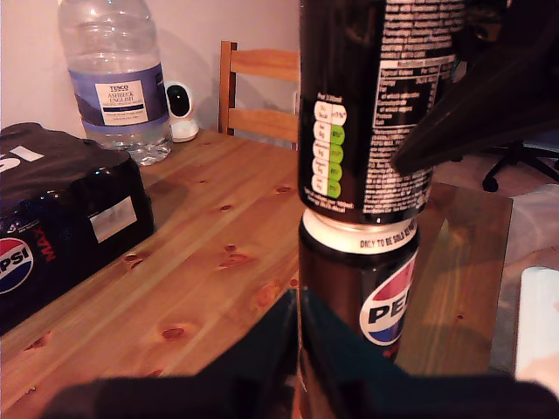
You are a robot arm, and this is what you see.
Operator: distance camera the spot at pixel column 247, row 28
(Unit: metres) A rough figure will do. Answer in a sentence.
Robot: The spot at pixel column 247, row 28 appears at a camera distance of 1.09 metres.
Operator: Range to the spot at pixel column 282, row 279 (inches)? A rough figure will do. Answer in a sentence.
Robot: The distance from the camera to the spot at pixel column 282, row 279 is 19 inches.
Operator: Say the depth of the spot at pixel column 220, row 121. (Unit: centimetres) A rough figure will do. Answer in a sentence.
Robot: From where the picture was taken, the spot at pixel column 220, row 121 is about 98 centimetres away.
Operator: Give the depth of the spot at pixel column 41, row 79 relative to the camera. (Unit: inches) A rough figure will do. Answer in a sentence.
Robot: Along the camera's viewing axis, the spot at pixel column 41, row 79 is 26 inches out.
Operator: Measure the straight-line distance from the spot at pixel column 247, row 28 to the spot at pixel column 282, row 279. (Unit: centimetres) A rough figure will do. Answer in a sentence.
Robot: Going straight from the spot at pixel column 247, row 28 to the spot at pixel column 282, row 279 covers 85 centimetres.
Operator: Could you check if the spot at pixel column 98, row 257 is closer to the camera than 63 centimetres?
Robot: Yes.
